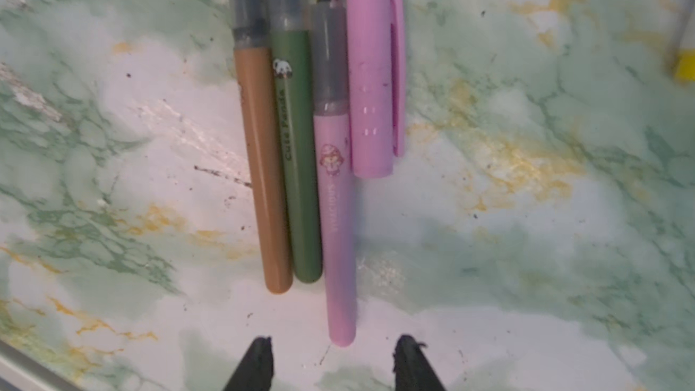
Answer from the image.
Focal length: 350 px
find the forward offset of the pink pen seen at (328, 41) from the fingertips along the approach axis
47 millimetres along the approach axis.
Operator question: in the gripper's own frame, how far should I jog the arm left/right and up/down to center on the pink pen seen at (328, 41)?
Go 1 millimetre right and 68 millimetres up.
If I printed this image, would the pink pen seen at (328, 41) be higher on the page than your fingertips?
Yes.
